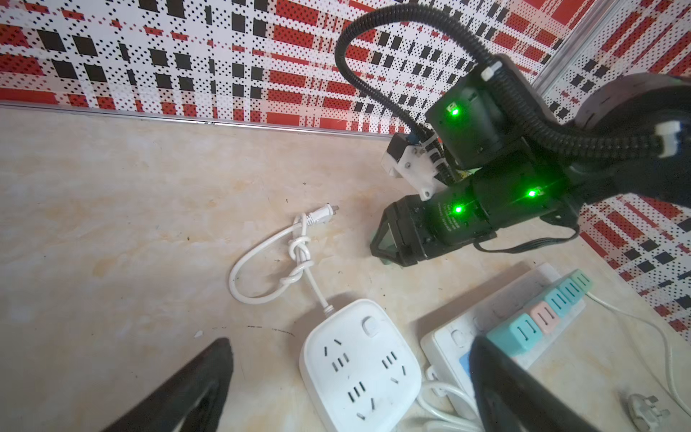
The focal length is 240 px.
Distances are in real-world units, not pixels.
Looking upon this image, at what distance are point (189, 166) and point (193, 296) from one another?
18.4 cm

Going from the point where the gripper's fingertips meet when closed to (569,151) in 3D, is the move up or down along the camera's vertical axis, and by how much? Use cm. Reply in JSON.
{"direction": "up", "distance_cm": 8.8}

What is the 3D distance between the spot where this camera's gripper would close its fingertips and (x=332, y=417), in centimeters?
14.1

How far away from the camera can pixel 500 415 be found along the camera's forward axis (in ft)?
0.26

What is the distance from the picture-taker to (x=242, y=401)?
0.20 metres

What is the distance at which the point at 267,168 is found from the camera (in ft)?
1.26

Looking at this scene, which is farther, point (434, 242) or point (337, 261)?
point (337, 261)

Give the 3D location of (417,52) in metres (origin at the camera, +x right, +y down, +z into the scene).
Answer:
(0.141, -0.320, 0.517)

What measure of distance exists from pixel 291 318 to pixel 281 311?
0.51 inches

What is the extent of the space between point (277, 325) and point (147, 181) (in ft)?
0.78

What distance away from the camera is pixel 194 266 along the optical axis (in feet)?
0.84

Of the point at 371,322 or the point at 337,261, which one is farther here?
the point at 337,261

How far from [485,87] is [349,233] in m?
0.24

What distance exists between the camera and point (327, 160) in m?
0.45

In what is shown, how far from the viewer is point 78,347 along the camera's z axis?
19.1 centimetres

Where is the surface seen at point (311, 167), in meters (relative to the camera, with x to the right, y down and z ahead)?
(-0.069, -0.075, 0.422)

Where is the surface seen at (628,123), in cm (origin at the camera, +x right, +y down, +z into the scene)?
(17.2, -5.2, 15.0)

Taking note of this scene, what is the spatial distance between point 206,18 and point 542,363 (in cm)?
65.1

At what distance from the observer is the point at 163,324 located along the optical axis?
21.8 centimetres

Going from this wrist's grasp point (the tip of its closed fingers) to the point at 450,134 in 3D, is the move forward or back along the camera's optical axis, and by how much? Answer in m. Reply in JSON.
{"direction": "forward", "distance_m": 0.101}

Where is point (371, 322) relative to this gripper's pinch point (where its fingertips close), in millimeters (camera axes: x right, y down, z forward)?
(22, 53, 153)

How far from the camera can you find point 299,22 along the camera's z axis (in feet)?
1.31

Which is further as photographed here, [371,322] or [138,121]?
[138,121]

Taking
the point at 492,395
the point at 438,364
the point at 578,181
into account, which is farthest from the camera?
the point at 438,364

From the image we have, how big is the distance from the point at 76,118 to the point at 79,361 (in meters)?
0.31

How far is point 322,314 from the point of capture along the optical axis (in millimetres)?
267

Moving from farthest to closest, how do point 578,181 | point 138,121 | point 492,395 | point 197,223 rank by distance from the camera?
point 138,121, point 197,223, point 578,181, point 492,395
